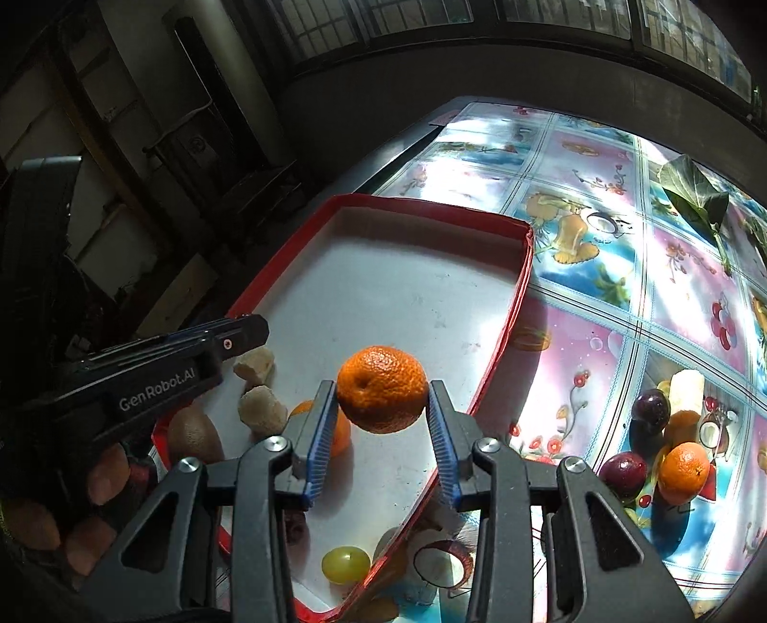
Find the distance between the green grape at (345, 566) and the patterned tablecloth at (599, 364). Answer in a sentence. The real-world distance between the green grape and the patterned tablecloth is approximately 7.4 in.
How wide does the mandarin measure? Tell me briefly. For the mandarin, the width is 1.4 in.
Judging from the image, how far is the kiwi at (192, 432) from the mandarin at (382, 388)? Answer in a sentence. distance from the kiwi to the mandarin is roughly 5.9 in
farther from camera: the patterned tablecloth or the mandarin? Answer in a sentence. As for the patterned tablecloth and the mandarin, the farther away is the patterned tablecloth.
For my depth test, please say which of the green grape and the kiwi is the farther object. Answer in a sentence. Of the green grape and the kiwi, the camera is farther from the kiwi.
